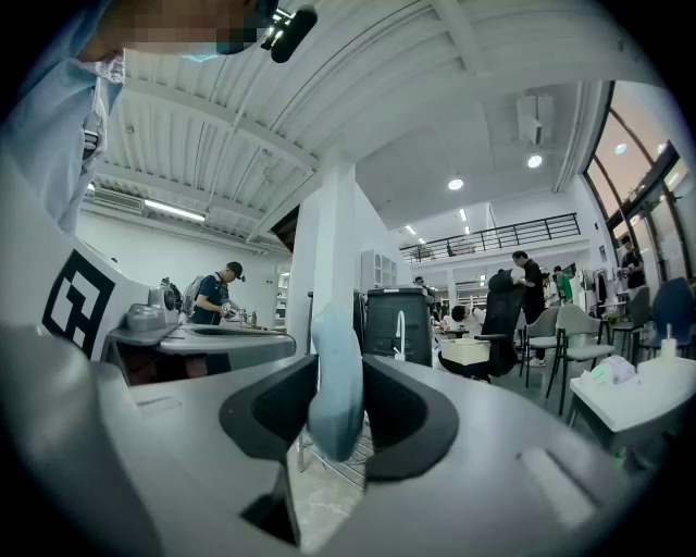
Give me the depth of the point at (447,262). No need to be exact.
=> 5.5 metres, roughly.
depth check: the point at (483,364) vs the point at (302,296), which is farther
=> I'd go with the point at (302,296).
Which is more close to camera, the point at (277,196) or the point at (268,236)?
=> The point at (277,196) is nearer.
Ranking the point at (407,391) and the point at (436,161) by distance from the camera, which comes out farther?
=> The point at (436,161) lies farther out.
